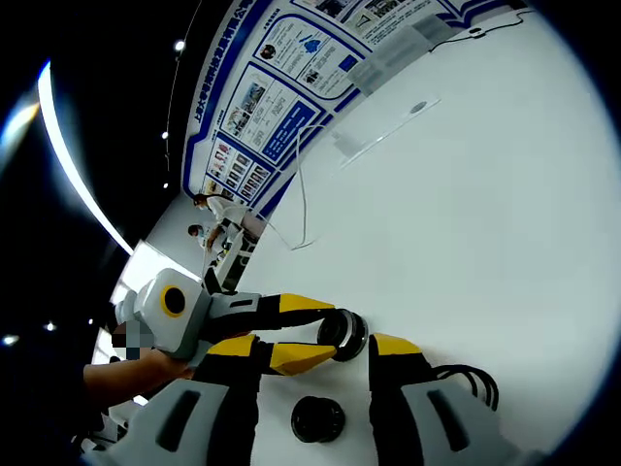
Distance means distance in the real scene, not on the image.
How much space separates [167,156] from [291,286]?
3947 millimetres

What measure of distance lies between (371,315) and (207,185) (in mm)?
4045

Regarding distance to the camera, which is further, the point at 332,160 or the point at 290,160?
the point at 290,160

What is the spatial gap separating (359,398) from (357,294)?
9.5 cm

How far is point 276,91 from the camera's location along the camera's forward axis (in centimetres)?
177.5

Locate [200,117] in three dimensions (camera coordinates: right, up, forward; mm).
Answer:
(-1613, 1732, 2191)

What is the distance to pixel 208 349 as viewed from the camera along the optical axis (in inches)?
5.82

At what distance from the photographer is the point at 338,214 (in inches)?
12.60

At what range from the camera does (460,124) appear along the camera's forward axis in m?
0.169

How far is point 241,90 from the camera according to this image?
179.6 centimetres

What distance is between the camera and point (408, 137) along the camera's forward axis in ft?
0.862

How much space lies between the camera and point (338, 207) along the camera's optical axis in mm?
335

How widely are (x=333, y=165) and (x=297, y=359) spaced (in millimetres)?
478

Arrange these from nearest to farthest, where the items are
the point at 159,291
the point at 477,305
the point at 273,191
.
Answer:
the point at 477,305
the point at 159,291
the point at 273,191

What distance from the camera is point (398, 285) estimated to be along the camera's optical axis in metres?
0.149

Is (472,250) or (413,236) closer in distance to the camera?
(472,250)

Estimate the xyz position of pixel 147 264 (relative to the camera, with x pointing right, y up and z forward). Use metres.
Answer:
(-3.502, -0.502, 3.220)

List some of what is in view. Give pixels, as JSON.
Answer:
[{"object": "loose rubber rings", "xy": [356, 334]}]
